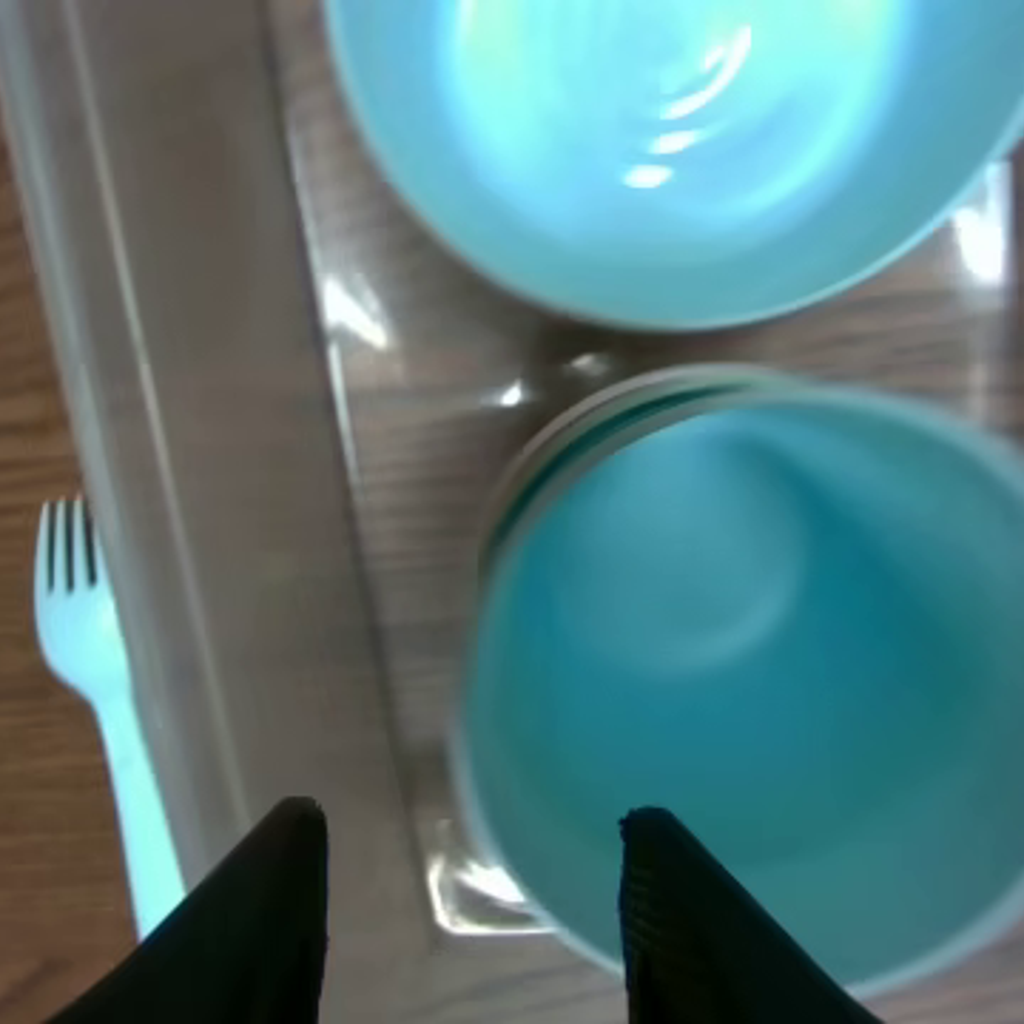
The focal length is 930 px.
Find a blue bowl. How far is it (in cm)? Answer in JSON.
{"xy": [684, 157], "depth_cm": 19.2}
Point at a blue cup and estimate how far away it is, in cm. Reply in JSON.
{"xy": [803, 649], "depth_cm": 16.7}
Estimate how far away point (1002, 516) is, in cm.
11.7
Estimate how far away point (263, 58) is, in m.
0.219
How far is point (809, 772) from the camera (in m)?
0.146
